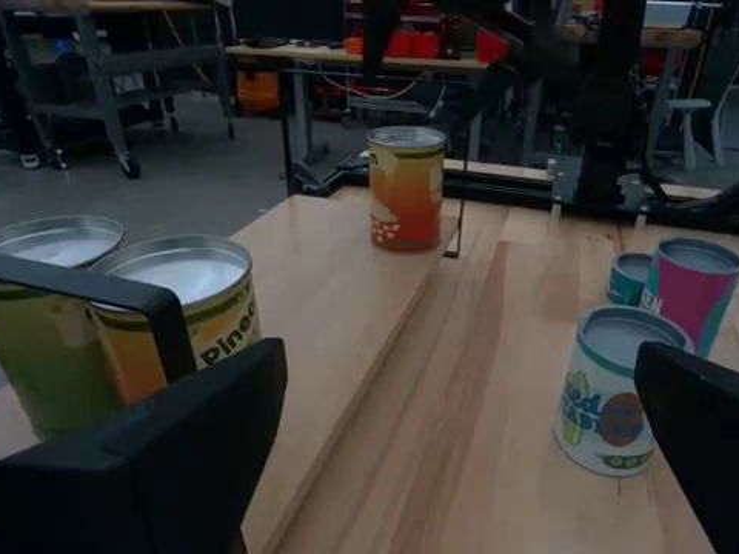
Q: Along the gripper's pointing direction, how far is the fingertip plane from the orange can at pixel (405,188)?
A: Roughly 338 mm ahead of the tips.
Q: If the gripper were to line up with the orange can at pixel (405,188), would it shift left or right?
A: For the orange can at pixel (405,188), it's left.
